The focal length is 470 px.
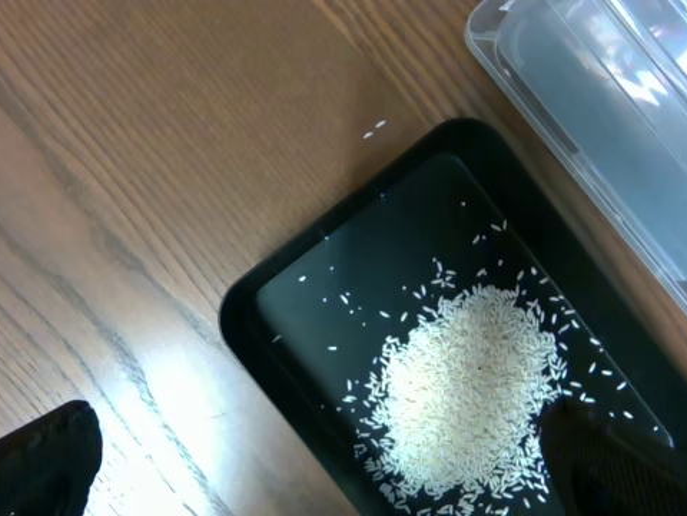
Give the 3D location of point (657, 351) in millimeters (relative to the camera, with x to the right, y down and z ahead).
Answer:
(194, 58, 296)

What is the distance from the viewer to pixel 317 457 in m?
0.27

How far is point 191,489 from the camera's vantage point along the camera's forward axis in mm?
277

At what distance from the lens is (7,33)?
272mm

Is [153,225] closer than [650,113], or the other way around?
[153,225]

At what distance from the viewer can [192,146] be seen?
0.922ft

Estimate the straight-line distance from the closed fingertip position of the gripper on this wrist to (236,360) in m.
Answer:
0.20

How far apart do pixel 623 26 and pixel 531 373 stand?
0.23 meters

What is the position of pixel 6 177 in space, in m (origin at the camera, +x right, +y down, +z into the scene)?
(-0.206, -0.050, 0.270)

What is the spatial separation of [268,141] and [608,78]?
8.59 inches

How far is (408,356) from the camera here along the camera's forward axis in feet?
0.94

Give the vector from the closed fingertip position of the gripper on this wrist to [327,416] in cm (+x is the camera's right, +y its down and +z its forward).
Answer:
(-0.4, 6.2, 18.8)

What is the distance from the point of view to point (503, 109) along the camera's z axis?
29.9cm

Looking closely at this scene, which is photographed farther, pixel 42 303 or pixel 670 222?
pixel 670 222

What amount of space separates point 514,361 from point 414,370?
2.49 inches

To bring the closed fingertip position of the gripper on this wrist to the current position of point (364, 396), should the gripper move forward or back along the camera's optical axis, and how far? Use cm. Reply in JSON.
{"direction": "forward", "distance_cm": 19.0}

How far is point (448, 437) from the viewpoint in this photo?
28.9cm

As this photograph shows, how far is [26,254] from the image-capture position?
0.27 meters

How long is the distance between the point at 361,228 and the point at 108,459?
0.684 ft

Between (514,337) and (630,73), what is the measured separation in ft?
0.60

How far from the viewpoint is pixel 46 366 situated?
270 millimetres

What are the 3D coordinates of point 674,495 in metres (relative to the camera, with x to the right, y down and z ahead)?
(0.044, 0.031, 0.063)

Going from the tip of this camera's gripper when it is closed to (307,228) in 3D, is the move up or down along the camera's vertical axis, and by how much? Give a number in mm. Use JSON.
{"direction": "up", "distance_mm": 52}

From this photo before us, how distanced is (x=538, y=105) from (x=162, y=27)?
241 mm
